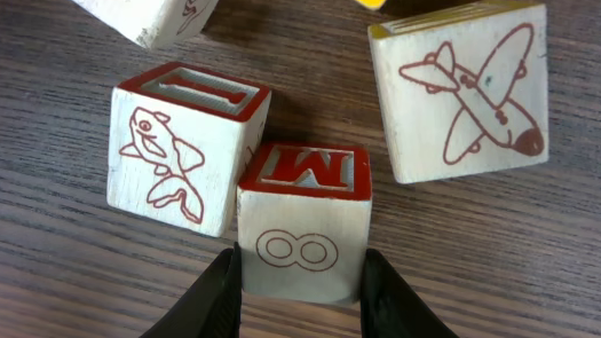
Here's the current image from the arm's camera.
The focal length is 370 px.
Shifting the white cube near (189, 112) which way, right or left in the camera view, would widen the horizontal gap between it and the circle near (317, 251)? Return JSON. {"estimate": "left"}
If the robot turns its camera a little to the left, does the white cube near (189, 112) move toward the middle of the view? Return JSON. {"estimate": "yes"}
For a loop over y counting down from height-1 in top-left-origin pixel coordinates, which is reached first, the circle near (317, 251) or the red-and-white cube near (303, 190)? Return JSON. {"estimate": "the circle"}
